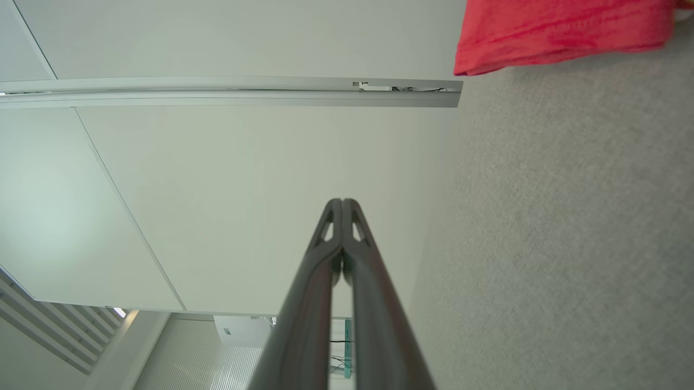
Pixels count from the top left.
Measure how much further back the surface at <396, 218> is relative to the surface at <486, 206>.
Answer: Around 23.8 inches.
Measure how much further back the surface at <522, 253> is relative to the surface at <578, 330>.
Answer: Around 2.0 inches.
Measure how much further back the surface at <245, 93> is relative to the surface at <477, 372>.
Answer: Around 16.1 inches.
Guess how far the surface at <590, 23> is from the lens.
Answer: Around 4.5 inches.
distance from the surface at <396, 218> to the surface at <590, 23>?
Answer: Around 30.2 inches.
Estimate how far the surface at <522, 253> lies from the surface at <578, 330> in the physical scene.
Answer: Around 2.4 inches.
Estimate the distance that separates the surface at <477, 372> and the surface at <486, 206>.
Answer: Around 6.6 inches.
